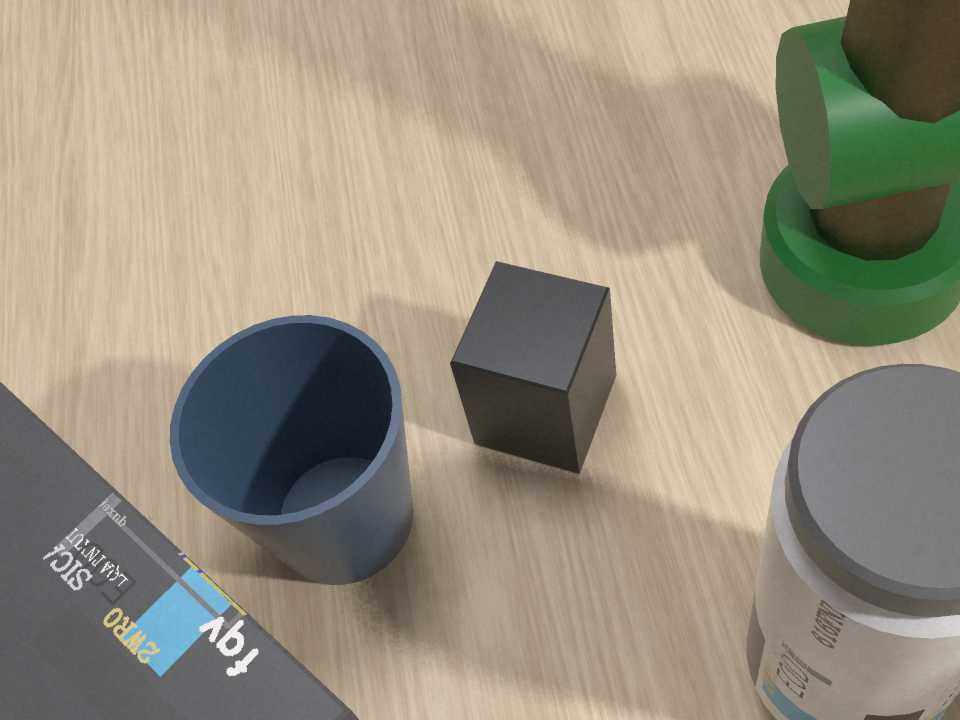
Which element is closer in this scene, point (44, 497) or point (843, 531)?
point (44, 497)

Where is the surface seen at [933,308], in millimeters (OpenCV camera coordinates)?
(165, -19, 433)

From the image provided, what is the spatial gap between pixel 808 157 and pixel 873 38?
0.056 metres

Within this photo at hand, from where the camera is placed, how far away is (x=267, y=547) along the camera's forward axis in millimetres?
391

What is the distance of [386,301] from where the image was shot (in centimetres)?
49.3

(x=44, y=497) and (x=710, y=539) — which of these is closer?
(x=44, y=497)

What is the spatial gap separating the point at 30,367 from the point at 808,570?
34.8 centimetres

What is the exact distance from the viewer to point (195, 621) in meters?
0.207

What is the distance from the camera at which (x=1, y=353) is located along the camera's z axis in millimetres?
507

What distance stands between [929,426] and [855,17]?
137 millimetres

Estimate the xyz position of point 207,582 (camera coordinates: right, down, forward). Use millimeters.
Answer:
(-48, 39, 210)

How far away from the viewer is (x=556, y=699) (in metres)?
0.399

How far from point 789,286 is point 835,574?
0.192m

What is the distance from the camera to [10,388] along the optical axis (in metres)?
0.496

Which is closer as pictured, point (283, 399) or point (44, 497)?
point (44, 497)

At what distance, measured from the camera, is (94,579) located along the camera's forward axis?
0.701 feet

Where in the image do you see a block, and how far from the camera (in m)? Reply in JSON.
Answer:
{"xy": [536, 365], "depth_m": 0.396}

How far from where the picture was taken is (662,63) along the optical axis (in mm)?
541
